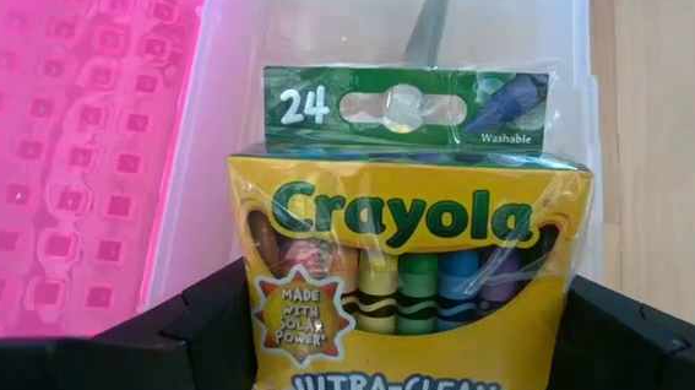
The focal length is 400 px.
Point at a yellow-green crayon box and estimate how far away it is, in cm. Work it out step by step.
Position in the image: (412, 229)
Edge pixels: (243, 242), (577, 242)
Span in the image = 577 − 243 = 334 px
Real span ≈ 6.6 cm
Depth = focal length × real span / span in the image = 400 × 6.6 / 334 = 7.9 cm
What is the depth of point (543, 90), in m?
0.088
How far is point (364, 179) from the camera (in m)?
0.074
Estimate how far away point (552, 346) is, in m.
0.083
